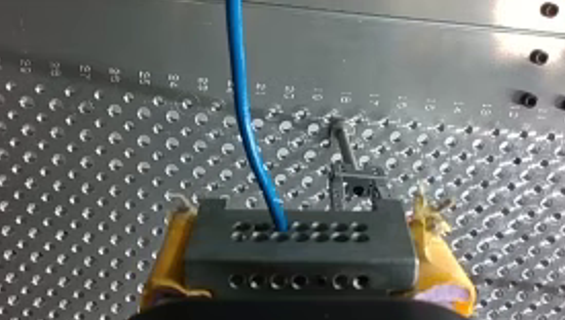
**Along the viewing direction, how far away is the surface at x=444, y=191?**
45.4cm

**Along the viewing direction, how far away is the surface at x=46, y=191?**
45.5cm

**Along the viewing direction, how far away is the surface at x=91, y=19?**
41.7cm

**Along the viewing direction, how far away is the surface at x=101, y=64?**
42.7cm

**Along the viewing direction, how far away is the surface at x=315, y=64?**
42.4cm

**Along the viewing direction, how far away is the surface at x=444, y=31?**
41.7cm

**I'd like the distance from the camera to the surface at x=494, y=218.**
45.8cm

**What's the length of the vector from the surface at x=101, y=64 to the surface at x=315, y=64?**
14.5cm

